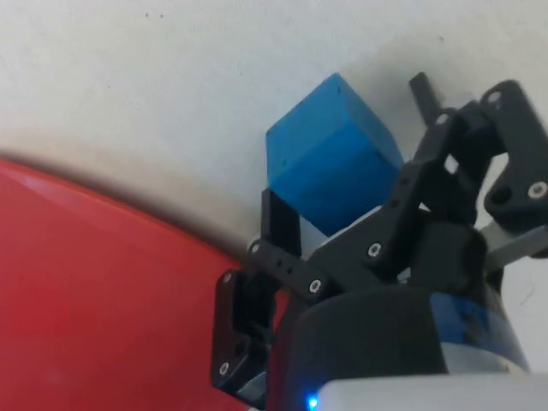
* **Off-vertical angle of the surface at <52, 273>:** 90 degrees
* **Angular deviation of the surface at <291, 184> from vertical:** 81 degrees
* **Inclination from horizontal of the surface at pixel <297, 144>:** 90 degrees
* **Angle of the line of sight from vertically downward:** 38 degrees
